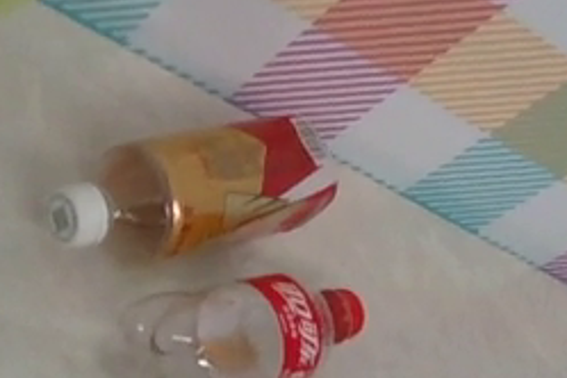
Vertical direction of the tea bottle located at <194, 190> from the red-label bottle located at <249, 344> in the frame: up
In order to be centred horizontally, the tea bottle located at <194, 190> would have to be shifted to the right.
